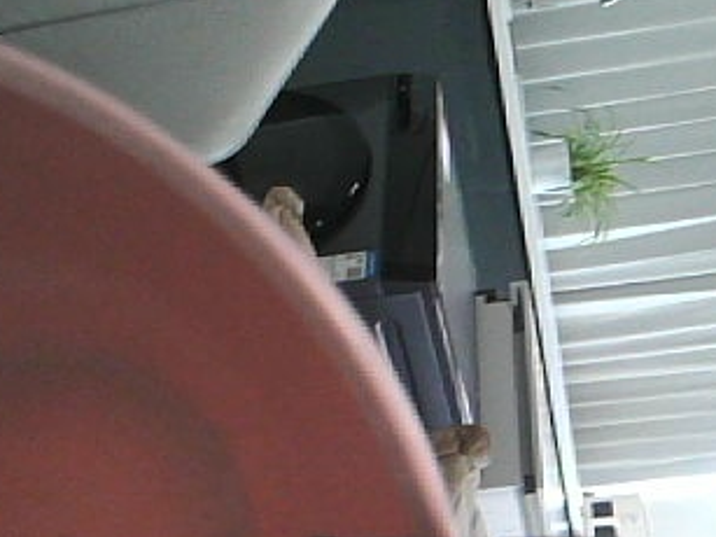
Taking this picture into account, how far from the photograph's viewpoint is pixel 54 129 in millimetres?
130

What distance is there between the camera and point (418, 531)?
0.339 feet

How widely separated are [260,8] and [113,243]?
0.94 meters

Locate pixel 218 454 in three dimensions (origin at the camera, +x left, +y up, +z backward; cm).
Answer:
(1.8, -2.5, -15.3)

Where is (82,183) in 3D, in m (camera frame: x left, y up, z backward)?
(0.032, 0.010, -0.136)

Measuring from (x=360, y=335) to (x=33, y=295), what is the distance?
2.27 inches

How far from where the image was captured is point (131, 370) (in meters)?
0.15

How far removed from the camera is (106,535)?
15.8 centimetres

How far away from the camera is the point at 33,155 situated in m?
0.13

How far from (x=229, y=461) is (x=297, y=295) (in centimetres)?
4.9

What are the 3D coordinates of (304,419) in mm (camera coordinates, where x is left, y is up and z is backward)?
(7, -18, -140)

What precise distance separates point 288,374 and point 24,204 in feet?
0.12

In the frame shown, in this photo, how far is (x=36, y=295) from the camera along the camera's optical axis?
0.15 metres

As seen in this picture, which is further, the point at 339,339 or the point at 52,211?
the point at 52,211

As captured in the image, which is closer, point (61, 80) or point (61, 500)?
point (61, 80)

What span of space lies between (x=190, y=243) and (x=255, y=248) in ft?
0.09

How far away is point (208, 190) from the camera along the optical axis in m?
0.11

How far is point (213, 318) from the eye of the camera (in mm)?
143

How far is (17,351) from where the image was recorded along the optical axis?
155 millimetres
